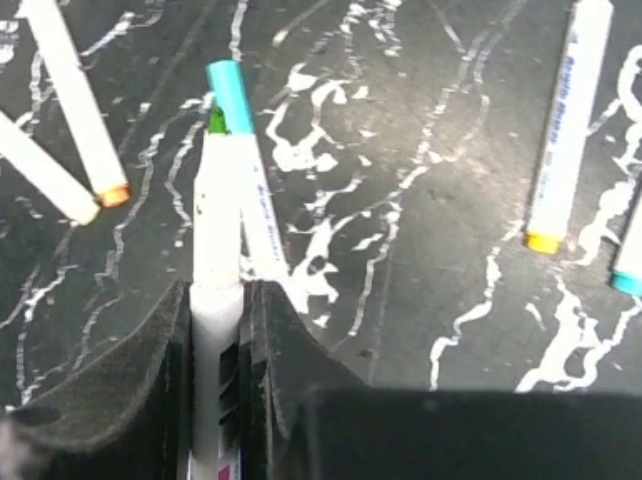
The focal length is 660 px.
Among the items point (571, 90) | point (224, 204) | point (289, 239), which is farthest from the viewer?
point (289, 239)

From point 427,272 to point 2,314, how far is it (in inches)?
7.30

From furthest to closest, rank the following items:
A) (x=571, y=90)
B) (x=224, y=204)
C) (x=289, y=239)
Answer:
(x=289, y=239)
(x=571, y=90)
(x=224, y=204)

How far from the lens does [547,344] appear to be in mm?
262

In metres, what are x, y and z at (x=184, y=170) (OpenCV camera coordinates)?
(-0.057, -0.029, 0.268)

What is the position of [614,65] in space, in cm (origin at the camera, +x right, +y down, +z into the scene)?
(10.8, -6.5, 25.0)

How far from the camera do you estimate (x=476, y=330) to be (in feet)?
0.864

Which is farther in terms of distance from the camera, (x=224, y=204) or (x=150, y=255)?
(x=150, y=255)

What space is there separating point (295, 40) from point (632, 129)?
0.131 m

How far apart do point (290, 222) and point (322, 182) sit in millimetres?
21

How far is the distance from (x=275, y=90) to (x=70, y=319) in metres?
0.132

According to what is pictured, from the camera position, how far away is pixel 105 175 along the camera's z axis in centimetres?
26.3

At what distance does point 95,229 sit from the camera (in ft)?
0.898

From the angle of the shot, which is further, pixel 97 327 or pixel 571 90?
pixel 97 327

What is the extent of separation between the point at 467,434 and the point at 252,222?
22.7 centimetres

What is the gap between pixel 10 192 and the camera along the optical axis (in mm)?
276

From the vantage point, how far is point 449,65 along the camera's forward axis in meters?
0.255

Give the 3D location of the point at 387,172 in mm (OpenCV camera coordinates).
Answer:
(26, -27, 261)

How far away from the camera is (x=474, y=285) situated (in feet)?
0.860

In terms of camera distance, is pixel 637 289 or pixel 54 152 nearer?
pixel 637 289

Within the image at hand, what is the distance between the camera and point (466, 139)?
0.844 ft

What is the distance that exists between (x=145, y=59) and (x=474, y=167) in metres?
0.140

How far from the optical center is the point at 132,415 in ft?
0.228
